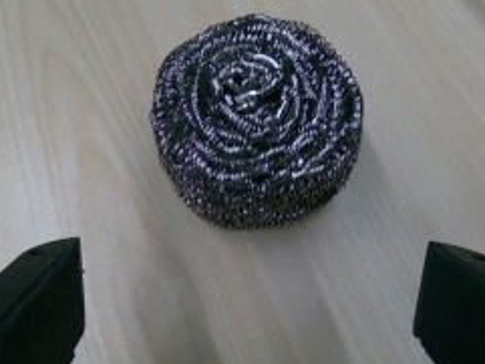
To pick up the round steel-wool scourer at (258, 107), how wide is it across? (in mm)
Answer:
55 millimeters
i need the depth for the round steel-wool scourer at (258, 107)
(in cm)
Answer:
11.2 centimeters
